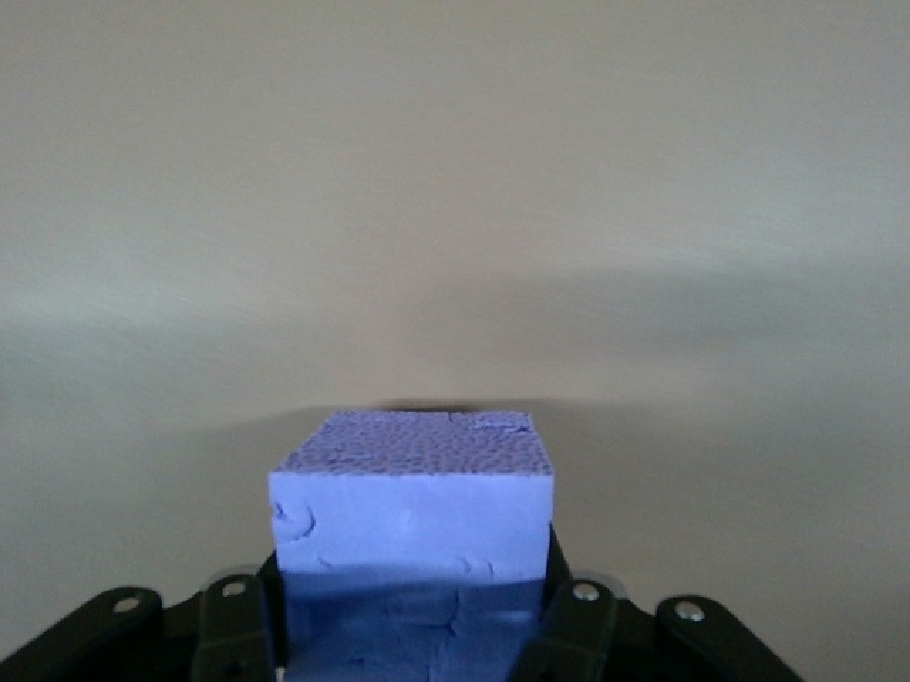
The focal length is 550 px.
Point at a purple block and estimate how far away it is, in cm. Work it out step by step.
Pixel: (413, 517)
Opposite edges: (277, 545), (548, 547)
Span in pixels = √((548 − 277)² + (547 − 545)²) = 271 px
True span ≈ 5.9 cm
Distance = focal length × true span / span in pixels = 550 × 5.9 / 271 = 12.0 cm
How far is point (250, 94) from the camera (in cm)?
18.4
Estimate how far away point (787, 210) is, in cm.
19.4
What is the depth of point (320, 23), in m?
0.183
